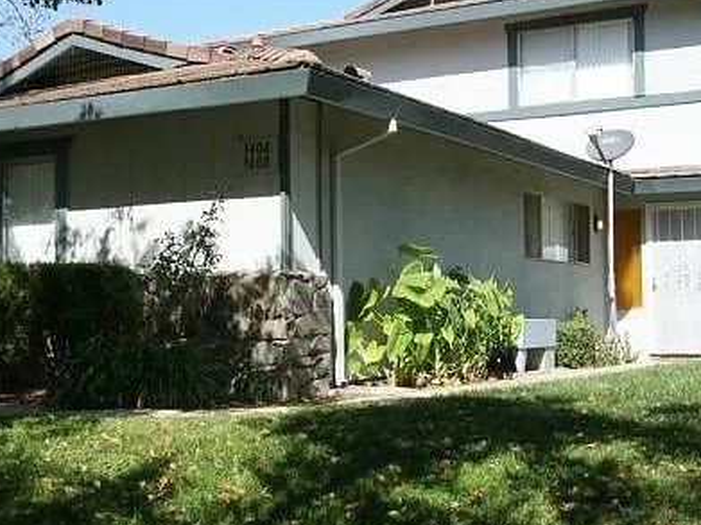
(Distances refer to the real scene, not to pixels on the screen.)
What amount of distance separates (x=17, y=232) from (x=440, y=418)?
6.50 metres

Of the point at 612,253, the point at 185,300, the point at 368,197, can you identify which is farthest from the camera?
the point at 612,253

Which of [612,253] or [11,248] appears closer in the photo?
[11,248]

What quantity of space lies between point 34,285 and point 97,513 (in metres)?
4.33

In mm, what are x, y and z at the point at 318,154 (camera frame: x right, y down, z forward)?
(-304, -1017, 10352)

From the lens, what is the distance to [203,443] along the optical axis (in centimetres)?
642

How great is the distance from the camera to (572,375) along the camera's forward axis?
12.1m

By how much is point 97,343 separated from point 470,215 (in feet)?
18.4

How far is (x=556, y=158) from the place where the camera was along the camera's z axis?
13540mm

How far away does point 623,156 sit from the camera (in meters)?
16.2

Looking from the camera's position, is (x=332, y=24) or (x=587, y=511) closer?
(x=587, y=511)

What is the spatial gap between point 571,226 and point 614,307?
152 cm

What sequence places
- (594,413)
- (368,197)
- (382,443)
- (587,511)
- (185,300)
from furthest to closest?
(368,197) → (185,300) → (594,413) → (382,443) → (587,511)

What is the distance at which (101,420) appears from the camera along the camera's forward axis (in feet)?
24.2

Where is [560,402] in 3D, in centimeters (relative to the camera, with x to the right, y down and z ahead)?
(162, 108, 839)

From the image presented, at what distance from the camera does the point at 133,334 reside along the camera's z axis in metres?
9.36

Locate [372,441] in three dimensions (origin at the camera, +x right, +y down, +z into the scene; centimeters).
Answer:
(13, 106, 646)

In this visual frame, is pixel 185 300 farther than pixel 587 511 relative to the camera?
Yes

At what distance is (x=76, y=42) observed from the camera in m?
12.1

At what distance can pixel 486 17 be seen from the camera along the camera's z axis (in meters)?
16.9

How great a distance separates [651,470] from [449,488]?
109cm

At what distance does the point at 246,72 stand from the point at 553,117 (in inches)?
345

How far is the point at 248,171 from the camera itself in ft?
33.6
